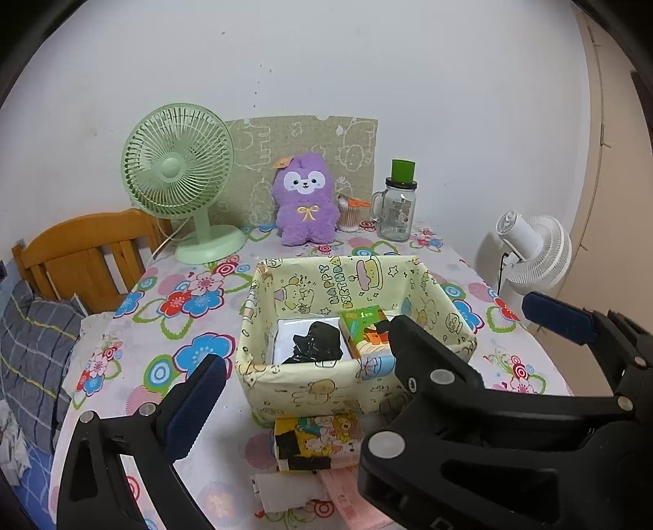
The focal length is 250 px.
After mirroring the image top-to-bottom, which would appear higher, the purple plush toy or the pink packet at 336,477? the pink packet
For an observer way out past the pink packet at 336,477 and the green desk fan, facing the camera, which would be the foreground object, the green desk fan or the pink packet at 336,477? the green desk fan
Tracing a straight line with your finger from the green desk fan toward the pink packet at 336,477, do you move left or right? right
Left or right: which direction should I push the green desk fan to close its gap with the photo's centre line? right
